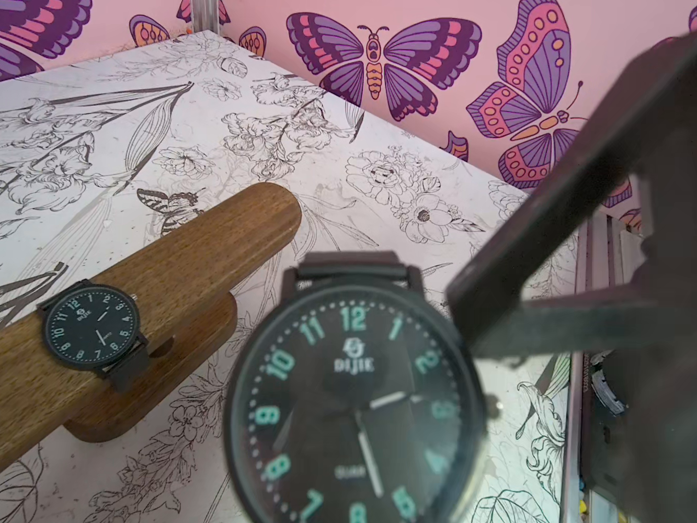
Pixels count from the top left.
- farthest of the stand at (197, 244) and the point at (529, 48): The point at (529, 48)
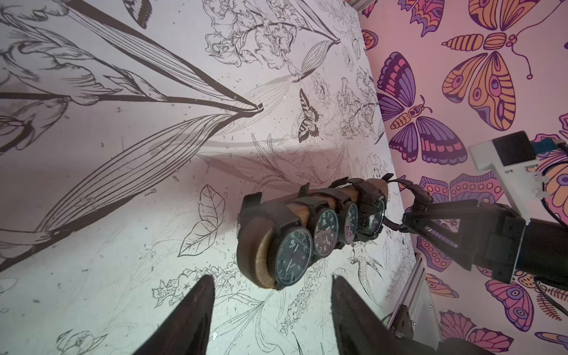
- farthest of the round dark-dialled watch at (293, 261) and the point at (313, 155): The point at (313, 155)
